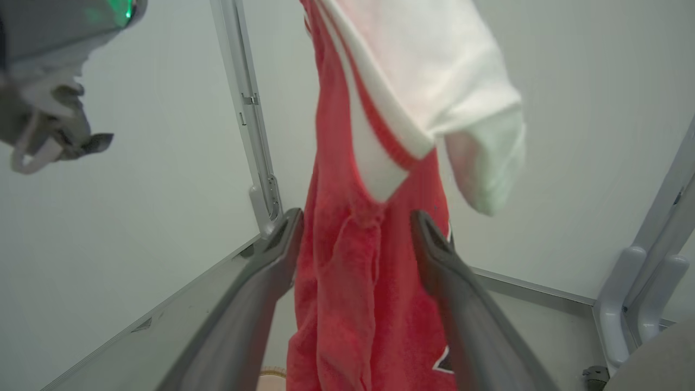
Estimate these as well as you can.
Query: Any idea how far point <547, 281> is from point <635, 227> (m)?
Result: 0.206 metres
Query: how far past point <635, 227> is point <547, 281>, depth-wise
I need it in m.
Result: 0.127 metres
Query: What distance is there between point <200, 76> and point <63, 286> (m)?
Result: 0.497 metres
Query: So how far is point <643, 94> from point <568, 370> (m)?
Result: 0.529 metres
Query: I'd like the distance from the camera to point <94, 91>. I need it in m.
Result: 0.447 metres
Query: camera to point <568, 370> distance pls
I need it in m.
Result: 0.509 metres
